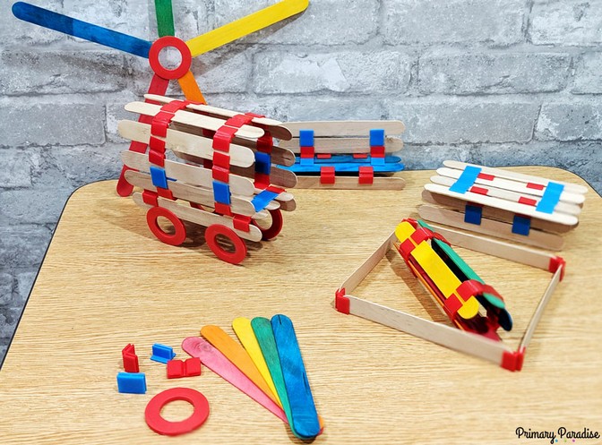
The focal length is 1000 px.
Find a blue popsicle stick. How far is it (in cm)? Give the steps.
Position in the image: (295, 378)
Opposite edges: (279, 315), (310, 437)
Apparent size = √((310 - 279)² + (437 - 315)²) = 126 px
True size ≈ 10.0 cm
Depth = focal length · true size / apparent size = 1000 · 10.0 / 126 = 79.4 cm
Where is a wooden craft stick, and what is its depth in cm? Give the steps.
Position in the image: (494, 211)
Opposite edges: (422, 195), (571, 229)
Apparent size = √((571 - 422)² + (229 - 195)²) = 153 px
True size ≈ 15.1 cm
Depth = focal length · true size / apparent size = 1000 · 15.1 / 153 = 98.7 cm
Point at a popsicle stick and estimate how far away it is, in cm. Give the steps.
Position in the image: (503, 205)
Opposite edges: (425, 185), (577, 221)
Apparent size = √((577 - 425)² + (221 - 185)²) = 156 px
True size ≈ 15.1 cm
Depth = focal length · true size / apparent size = 1000 · 15.1 / 156 = 96.8 cm
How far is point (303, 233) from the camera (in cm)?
101.0
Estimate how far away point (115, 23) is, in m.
1.067
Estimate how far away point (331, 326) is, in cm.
86.3
